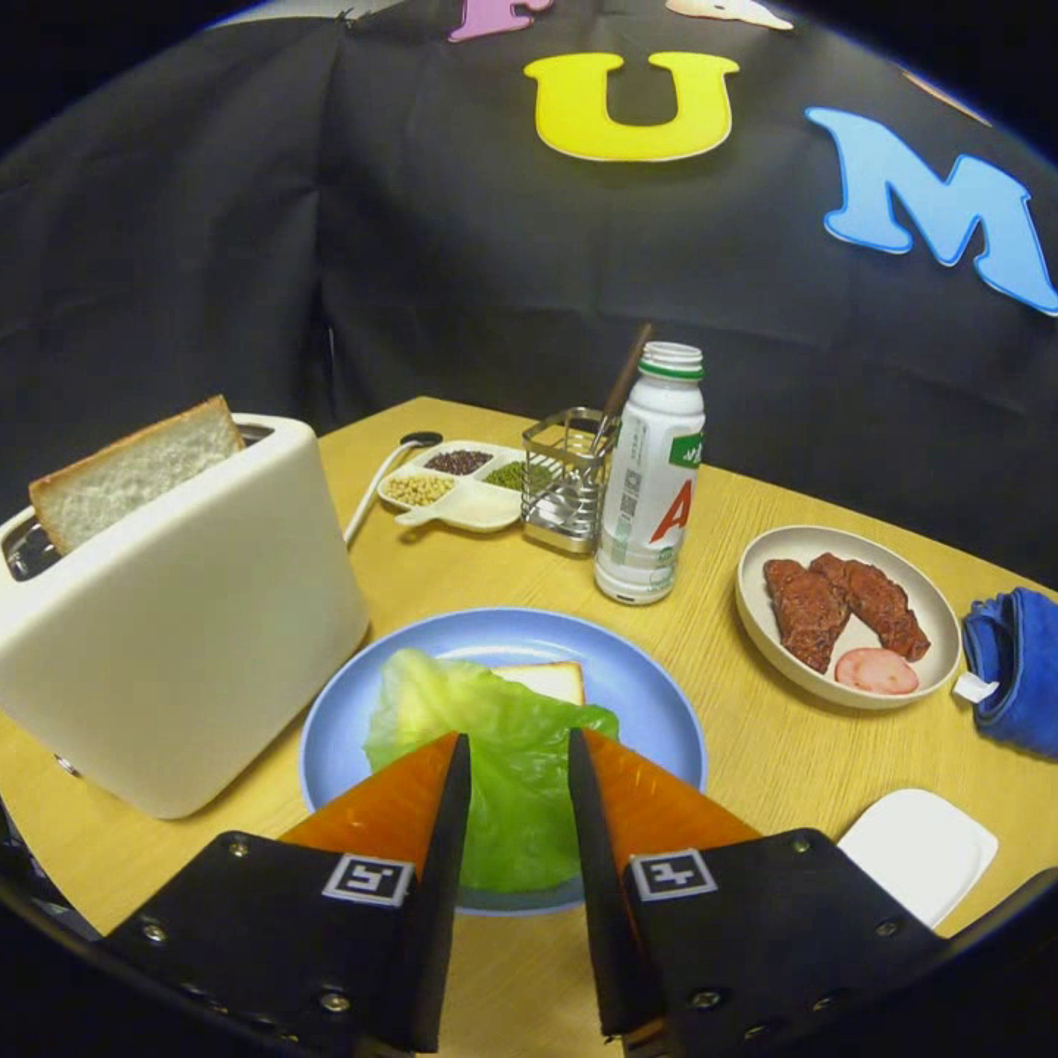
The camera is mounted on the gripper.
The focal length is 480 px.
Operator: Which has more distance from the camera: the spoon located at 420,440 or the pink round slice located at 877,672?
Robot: The spoon
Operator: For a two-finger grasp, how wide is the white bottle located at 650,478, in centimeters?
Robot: ~5.7cm
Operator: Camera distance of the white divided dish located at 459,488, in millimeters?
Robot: ~486mm
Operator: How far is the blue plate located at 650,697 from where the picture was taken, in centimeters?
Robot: ~25.9cm
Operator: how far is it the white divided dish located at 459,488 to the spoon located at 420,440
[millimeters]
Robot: ~181mm
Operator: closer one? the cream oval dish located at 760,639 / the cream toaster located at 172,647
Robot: The cream toaster
